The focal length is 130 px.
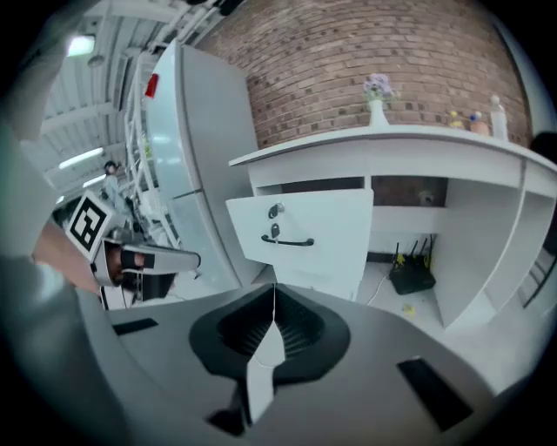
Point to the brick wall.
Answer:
[365,43]

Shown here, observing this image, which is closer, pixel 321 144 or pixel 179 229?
pixel 321 144

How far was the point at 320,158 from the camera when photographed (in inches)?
10.65

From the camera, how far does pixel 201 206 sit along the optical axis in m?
0.527

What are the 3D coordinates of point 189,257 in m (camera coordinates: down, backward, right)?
(0.051, -0.156, -0.119)

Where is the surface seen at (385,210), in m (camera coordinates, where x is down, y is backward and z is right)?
(-0.052, -0.575, 0.573)

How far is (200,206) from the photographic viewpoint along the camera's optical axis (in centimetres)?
52.3

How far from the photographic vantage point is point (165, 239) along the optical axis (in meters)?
0.995

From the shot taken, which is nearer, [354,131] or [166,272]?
[166,272]

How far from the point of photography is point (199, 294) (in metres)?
0.832

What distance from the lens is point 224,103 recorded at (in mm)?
557

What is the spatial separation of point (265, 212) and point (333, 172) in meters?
0.176

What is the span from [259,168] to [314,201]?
222 mm

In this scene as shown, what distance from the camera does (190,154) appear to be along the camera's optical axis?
17.99 inches

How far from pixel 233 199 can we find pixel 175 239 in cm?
92.6

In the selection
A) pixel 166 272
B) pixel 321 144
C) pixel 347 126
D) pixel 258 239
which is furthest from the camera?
pixel 347 126

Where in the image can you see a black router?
(411, 277)

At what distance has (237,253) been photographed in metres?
0.712

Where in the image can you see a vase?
(376, 108)

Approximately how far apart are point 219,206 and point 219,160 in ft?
0.749
